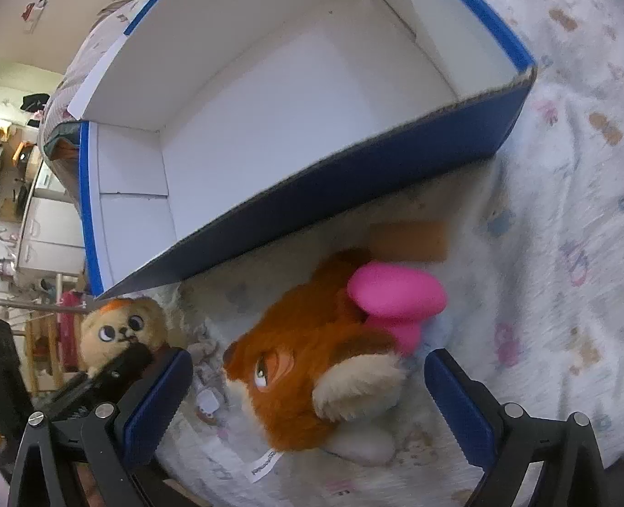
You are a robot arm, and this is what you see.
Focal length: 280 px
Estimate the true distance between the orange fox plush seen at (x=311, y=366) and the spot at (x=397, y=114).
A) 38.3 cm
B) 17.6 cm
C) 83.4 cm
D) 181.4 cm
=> B
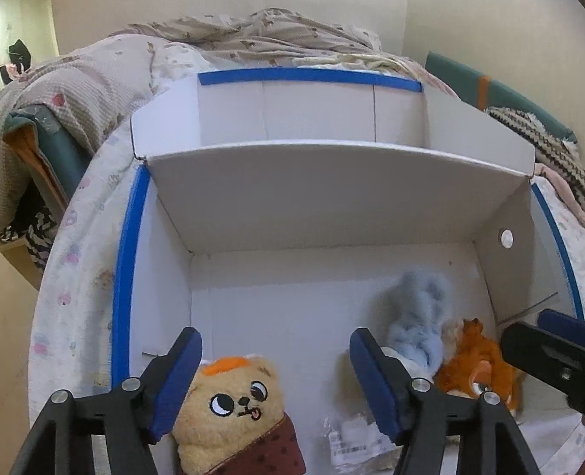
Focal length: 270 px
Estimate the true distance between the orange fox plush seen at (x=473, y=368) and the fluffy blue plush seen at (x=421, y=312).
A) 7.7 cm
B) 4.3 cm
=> A
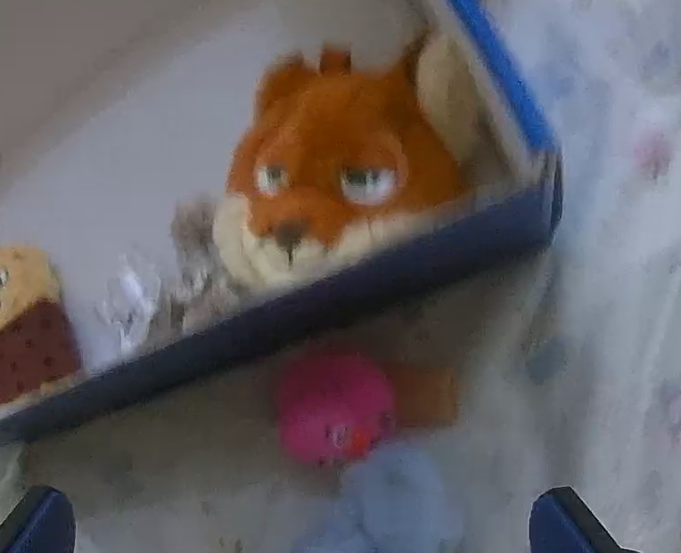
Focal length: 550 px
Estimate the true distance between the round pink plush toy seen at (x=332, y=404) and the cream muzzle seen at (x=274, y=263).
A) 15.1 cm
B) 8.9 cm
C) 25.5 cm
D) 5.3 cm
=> D
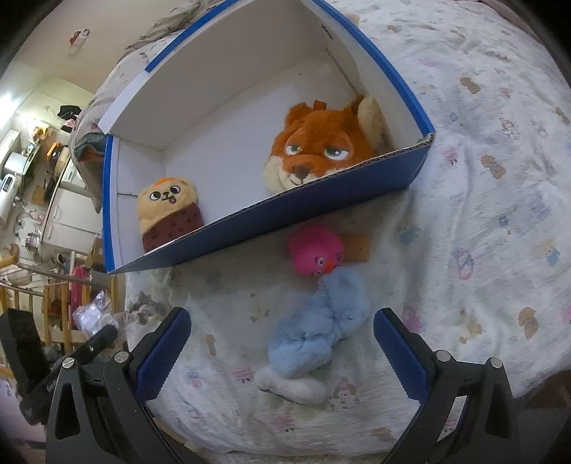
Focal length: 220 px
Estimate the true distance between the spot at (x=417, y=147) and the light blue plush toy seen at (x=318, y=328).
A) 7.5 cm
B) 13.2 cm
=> B
